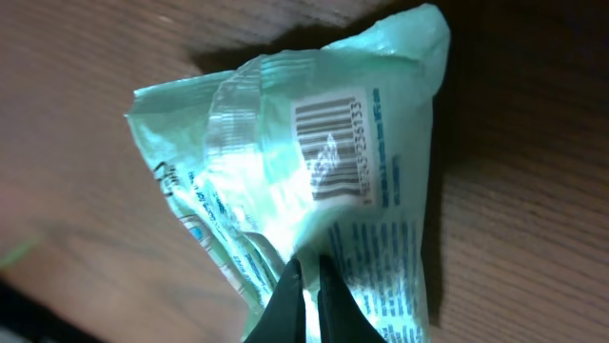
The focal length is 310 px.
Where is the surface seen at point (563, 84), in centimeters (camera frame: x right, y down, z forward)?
(5.9, -1.9, 6.9)

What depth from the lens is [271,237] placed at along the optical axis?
9.1 centimetres

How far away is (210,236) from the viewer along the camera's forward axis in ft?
0.353

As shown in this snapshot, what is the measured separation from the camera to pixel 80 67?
0.389 ft

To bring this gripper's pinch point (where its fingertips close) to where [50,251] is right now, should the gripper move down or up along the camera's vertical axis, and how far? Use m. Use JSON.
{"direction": "down", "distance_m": 0.025}

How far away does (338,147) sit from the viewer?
74 millimetres

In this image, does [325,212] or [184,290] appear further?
[184,290]

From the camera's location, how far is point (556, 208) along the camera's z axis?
0.277 feet

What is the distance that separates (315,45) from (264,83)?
0.72 inches

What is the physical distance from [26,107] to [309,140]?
5.96 inches

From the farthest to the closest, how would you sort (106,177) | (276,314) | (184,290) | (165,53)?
(184,290) → (106,177) → (165,53) → (276,314)

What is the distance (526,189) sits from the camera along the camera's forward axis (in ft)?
0.276

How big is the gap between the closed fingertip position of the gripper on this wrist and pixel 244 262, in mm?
24

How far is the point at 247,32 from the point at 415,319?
10.7cm

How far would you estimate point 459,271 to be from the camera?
0.107 meters

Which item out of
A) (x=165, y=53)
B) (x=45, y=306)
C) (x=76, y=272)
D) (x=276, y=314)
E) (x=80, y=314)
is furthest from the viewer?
(x=45, y=306)

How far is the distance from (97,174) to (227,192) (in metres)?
0.105

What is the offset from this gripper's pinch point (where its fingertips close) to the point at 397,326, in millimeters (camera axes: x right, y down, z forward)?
(33, 18, 10)

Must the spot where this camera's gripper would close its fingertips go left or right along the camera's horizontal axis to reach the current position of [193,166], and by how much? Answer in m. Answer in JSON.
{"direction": "left", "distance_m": 0.032}

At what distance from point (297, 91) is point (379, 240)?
0.153 feet

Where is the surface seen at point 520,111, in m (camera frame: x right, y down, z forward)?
(0.053, -0.014, 0.075)

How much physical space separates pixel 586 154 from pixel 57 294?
375 mm

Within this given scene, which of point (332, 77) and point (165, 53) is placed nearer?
point (332, 77)

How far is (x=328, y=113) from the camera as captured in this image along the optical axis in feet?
0.237

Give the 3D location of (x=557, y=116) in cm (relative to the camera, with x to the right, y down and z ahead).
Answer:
(6.1, -1.3, 7.3)

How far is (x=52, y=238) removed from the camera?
21.5 centimetres

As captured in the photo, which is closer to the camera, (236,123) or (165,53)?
(236,123)
